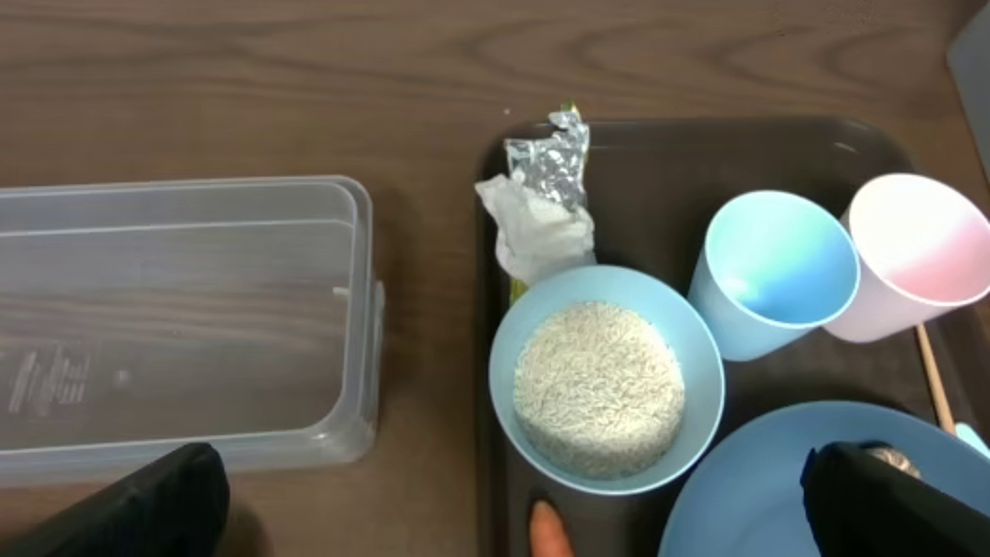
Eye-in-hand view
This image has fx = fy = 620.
Query: fingertips to the blue plate seen at [736, 550], forward component along the gripper's pointing direction only? Answer in cm.
Result: 14.6 centimeters ahead.
Query: Align with the pink cup seen at [922, 234]: left or right?
Result: Right, no doubt.
Query: find the forward offset of the pink cup seen at [922, 234] from the fingertips along the approach axis
Answer in cm.
Result: Around 24.1 centimeters forward.
Query: Could you work out how far sideways the hand needs to shift to line up with the blue plate seen at [736, 550]? Answer in cm.
Result: Estimate: 11.1 centimeters to the right.
